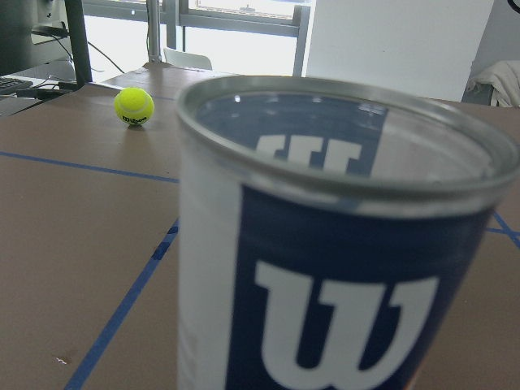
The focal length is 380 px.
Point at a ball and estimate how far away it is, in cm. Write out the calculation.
Position in the image: (134, 106)
Edges: (120, 119), (147, 92)
Apparent size = sqrt((147 - 120)^2 + (119 - 92)^2) = 38 px
True size: about 6.6 cm
Depth = focal length * true size / apparent size = 380 * 6.6 / 38 = 66.0 cm
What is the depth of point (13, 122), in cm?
64.5
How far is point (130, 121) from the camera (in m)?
0.673
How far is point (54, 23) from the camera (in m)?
0.959
